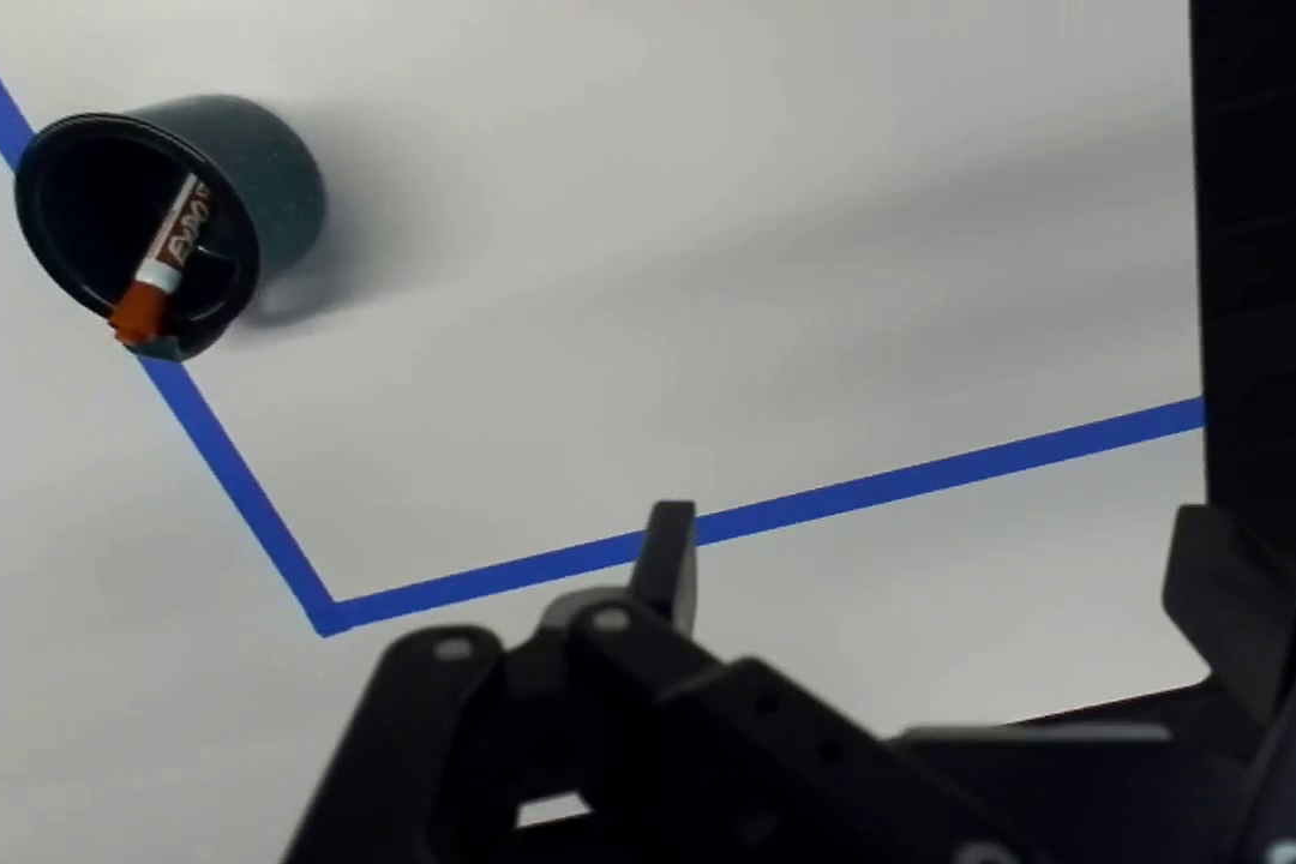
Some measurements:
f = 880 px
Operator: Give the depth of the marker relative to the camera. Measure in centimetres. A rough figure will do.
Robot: 42 centimeters.
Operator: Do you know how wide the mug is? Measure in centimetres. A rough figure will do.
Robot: 13 centimeters.
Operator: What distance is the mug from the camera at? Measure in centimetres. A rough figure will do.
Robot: 43 centimeters.
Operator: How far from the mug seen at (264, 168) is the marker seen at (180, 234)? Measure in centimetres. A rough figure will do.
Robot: 5 centimeters.
